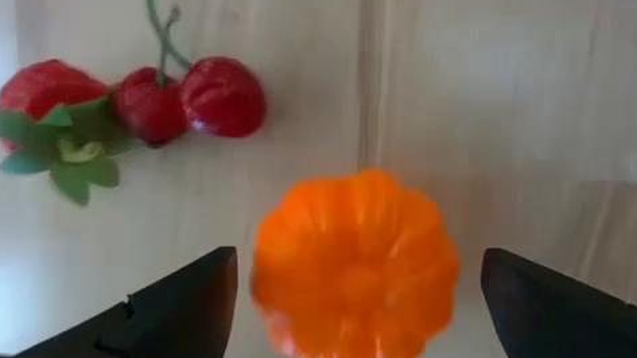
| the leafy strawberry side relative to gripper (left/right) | left |
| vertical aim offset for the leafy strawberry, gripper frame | 0.04m up |
